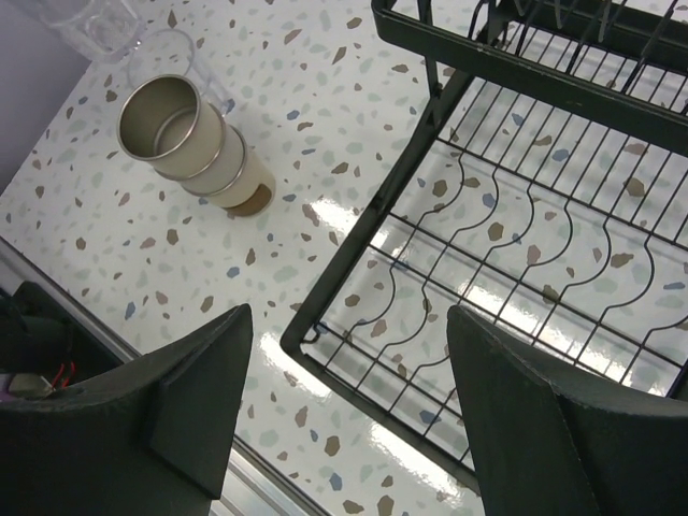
1. If you measured from the camera, would the dish rack at pixel (515, 269) or the spot at (185, 393) be closer? Answer in JSON.
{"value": "spot at (185, 393)"}
2. Where along the depth axis is the spot at (44, 91), counting from the camera, in m? Answer in JSON.
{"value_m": 0.598}
3. How far away from the viewer does the spot at (283, 177) sit, in m? Answer in JSON.
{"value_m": 0.480}
4. Seen from the camera, which is farther off, the spot at (47, 242) or the spot at (363, 197)? Answer in JSON.
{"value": "spot at (47, 242)"}
5. Which one's further back, the spot at (181, 71) or the spot at (524, 396)? Answer in JSON.
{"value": "spot at (181, 71)"}
6. How far off is the spot at (363, 197) from the dish rack at pixel (515, 269), in m? Answer in JSON.
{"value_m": 0.169}
